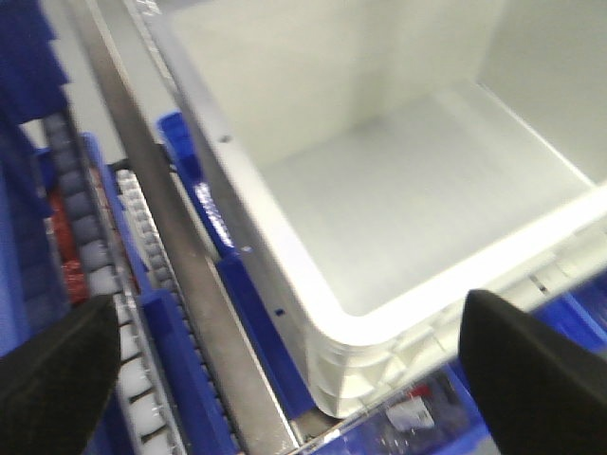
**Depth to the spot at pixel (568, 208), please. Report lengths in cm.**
Roughly 23.6cm

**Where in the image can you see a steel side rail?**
(180, 245)

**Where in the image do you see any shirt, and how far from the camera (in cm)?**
No shirt visible

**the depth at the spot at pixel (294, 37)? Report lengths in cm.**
Roughly 41.1cm

